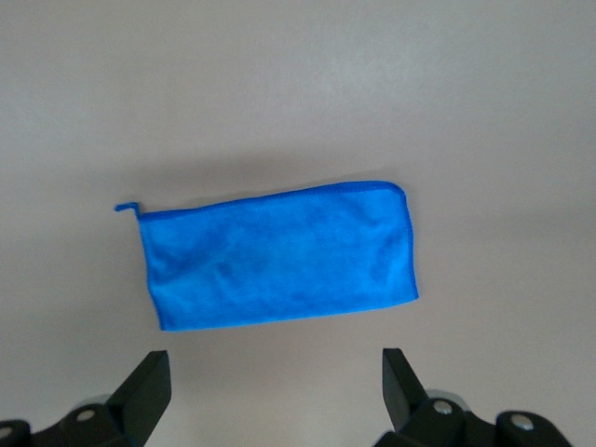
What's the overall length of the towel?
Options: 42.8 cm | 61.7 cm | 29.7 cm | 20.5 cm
29.7 cm
